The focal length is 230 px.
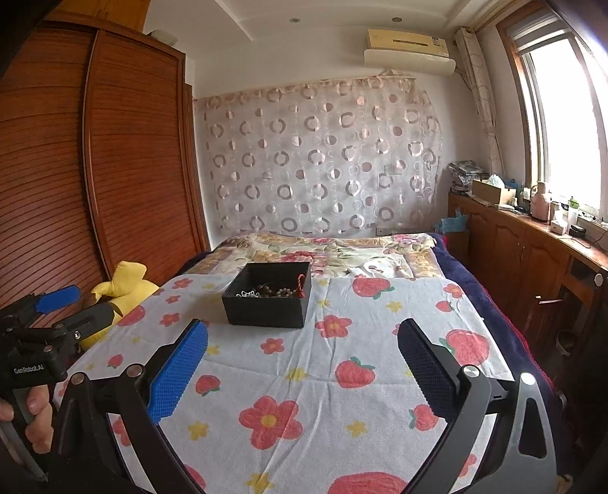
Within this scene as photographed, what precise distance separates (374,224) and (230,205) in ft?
4.751

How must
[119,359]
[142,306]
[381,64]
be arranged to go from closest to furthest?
[119,359], [142,306], [381,64]

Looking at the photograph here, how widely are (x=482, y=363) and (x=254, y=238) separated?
4.754 ft

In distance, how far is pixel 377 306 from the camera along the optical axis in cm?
38.1

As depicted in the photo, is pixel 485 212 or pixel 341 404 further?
pixel 485 212

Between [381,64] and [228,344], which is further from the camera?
[381,64]

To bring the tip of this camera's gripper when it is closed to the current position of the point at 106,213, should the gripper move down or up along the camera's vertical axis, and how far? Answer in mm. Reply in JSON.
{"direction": "up", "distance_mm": 211}

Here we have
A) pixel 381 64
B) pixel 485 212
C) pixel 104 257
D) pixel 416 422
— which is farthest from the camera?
pixel 381 64

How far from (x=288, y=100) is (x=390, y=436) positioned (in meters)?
2.323

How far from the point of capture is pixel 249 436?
18.4 centimetres

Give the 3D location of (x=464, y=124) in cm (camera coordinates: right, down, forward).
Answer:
(157.1, -128.9, 160.5)

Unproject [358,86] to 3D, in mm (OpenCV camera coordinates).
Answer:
(506, -1540, 1672)

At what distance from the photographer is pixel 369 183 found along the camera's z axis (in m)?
2.020

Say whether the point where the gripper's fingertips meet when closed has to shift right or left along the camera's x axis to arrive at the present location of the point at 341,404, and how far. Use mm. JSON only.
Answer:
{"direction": "right", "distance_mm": 41}

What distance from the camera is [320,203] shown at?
215.7cm

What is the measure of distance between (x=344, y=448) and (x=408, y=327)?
16.7 cm

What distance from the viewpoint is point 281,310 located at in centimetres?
34.1

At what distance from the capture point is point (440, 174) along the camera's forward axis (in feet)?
6.074

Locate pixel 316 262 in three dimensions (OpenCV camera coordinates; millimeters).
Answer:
(72, 31, 1237)

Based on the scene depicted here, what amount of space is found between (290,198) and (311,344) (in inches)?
78.16

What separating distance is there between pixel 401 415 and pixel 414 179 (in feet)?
6.999

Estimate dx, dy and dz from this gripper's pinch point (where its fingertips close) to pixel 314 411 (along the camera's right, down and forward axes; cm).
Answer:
(1.1, 13.1, 8.3)

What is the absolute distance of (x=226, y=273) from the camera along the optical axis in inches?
43.48

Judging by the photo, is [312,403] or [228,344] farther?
[228,344]

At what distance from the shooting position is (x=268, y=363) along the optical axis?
11.23 inches

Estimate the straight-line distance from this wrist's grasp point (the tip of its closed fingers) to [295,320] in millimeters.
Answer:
224

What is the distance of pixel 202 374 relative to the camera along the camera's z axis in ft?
0.871
